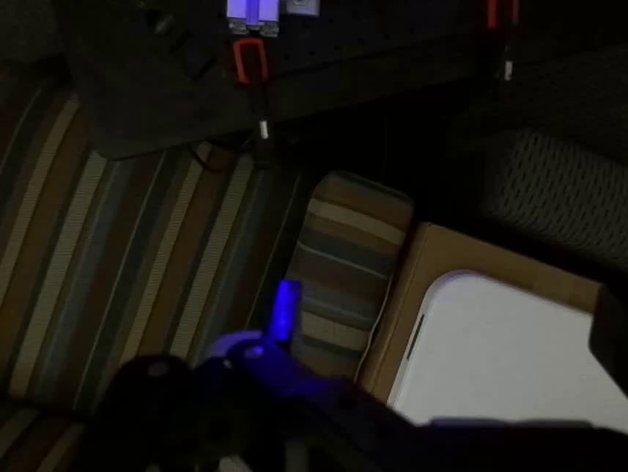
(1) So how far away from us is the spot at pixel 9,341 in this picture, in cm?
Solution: 83.7 cm
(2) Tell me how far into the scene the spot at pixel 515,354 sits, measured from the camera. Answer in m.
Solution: 0.623 m
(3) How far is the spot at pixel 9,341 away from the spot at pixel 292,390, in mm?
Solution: 876 mm
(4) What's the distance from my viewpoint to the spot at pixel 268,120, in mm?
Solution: 587 mm
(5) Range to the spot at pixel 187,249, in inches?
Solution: 33.1 in
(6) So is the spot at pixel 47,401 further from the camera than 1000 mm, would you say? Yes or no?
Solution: no
